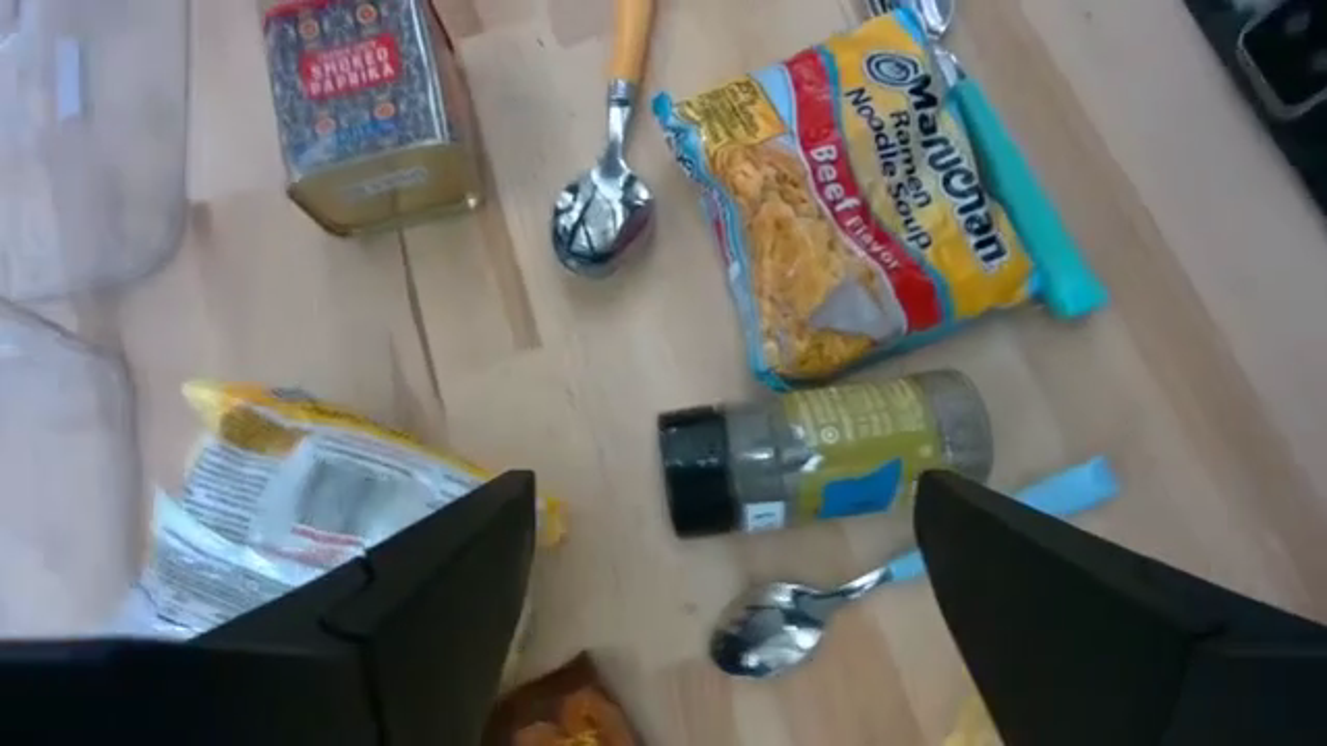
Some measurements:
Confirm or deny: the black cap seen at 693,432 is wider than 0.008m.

Yes.

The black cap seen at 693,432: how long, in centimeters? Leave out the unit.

4.1

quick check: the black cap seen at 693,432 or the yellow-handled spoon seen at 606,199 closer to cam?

black cap

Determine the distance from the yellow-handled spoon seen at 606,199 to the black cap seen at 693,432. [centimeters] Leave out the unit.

10.5

